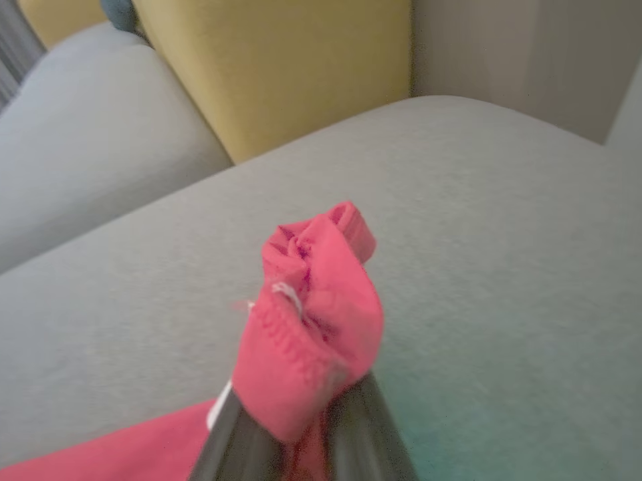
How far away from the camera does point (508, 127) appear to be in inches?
13.12

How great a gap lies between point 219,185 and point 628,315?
1.101 feet

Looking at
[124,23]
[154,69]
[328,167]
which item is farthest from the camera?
[124,23]

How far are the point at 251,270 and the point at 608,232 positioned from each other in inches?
9.33

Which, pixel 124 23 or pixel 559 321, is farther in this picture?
pixel 124 23

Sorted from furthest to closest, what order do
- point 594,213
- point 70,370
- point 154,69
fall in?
1. point 154,69
2. point 594,213
3. point 70,370

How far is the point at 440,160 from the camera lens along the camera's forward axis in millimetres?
302

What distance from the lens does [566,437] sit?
142 millimetres

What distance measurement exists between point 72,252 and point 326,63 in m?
0.382

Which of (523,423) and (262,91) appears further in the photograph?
(262,91)

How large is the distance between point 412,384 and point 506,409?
4.3cm

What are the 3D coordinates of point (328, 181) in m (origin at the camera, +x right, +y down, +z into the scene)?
(0.006, -0.053, 0.306)

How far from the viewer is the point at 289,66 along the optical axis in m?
0.438

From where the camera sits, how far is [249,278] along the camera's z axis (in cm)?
23.2

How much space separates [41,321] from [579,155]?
1.479ft

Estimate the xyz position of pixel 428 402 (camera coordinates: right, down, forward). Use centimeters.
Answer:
(5.3, 8.0, 15.9)

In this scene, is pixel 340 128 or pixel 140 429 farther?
pixel 340 128

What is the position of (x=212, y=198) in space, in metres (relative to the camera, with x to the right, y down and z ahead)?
(-0.108, -0.042, 0.327)

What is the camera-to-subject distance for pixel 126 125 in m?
0.586

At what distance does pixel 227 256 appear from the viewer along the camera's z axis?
25.2 centimetres

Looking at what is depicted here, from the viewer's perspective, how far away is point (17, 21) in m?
2.461

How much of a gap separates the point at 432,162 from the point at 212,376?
0.816ft

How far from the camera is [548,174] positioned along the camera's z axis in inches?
10.54
